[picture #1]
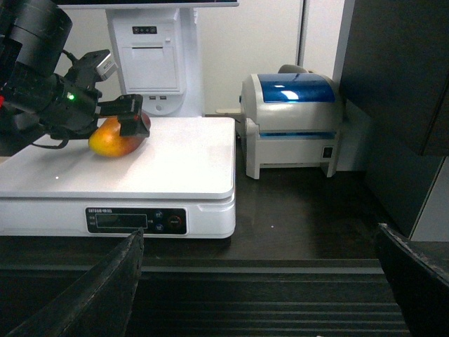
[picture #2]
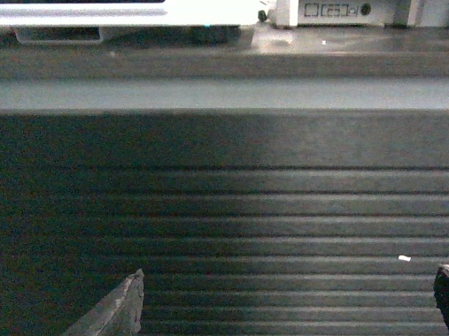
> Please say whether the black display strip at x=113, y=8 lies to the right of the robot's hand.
No.
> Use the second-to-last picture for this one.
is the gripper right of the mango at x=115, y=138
Yes.
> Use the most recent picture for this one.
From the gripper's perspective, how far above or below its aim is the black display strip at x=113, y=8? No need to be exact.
Around 6cm up, I think.
